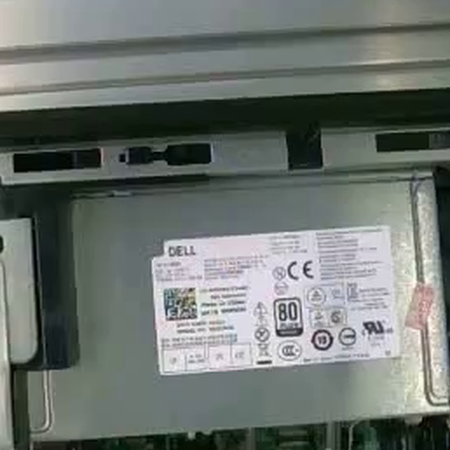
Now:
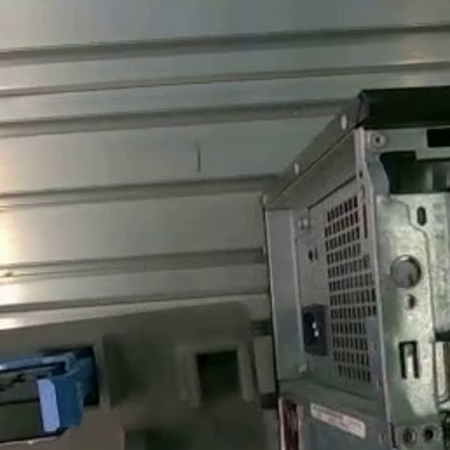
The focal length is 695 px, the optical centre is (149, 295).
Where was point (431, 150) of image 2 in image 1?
[17, 176]
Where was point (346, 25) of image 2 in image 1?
[120, 37]
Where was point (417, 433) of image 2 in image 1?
out of view
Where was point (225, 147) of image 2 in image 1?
out of view
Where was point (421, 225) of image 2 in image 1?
out of view
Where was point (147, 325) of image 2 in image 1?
out of view
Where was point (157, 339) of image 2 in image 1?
out of view
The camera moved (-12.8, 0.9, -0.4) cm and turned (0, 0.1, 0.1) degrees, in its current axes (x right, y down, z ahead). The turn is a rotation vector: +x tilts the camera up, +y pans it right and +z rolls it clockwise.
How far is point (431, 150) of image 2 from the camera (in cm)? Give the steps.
Same point in image 1: (17, 176)
Lens distortion: small
With the camera's turn undone = (17, 176) rotated by (0, -0.1, -0.1) degrees = (16, 176)
Disparity in x = 16 - 431 = -415 px
Pixels from centre = 16 - 149 = -133 px
Depth = (focal length * move right - pixels from centre * move ahead) / disparity = (695 * (-12.8) - (-133) * (-0.4)) / (-415) = (-8896 - 53.2) / (-415) = -8949.2 / (-415) = 21.6 cm
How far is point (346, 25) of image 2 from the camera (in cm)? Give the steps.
Same point in image 1: (120, 37)
Lens distortion: small
With the camera's turn undone = (120, 37) rotated by (0, -0.1, -0.1) degrees = (118, 37)
Disparity in x = 118 - 346 = -228 px
Pixels from centre = 118 - 149 = -31 px
Depth = (focal length * move right - pixels from centre * move ahead) / disparity = (695 * (-12.8) - (-31) * (-0.4)) / (-228) = (-8896 - 12.4) / (-228) = -8908.4 / (-228) = 39.1 cm
